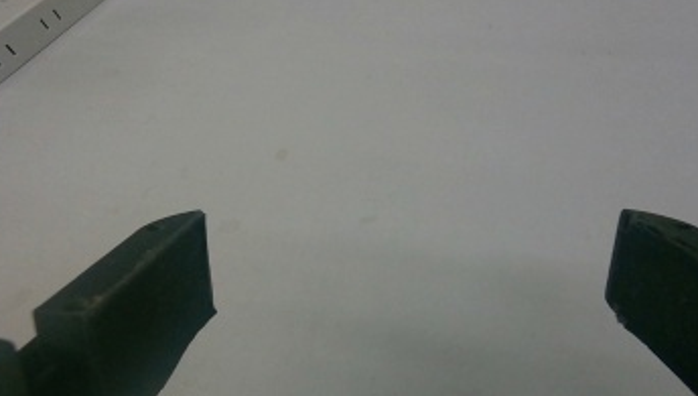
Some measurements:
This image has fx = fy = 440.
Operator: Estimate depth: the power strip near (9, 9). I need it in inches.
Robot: Around 12.4 inches
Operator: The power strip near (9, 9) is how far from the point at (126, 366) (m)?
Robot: Around 0.359 meters
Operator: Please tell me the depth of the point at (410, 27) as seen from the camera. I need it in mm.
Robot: Around 250 millimeters
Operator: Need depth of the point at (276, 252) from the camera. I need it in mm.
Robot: Around 167 millimeters
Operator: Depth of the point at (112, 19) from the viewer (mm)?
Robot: Around 336 millimeters
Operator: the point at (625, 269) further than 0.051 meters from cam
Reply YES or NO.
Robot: YES
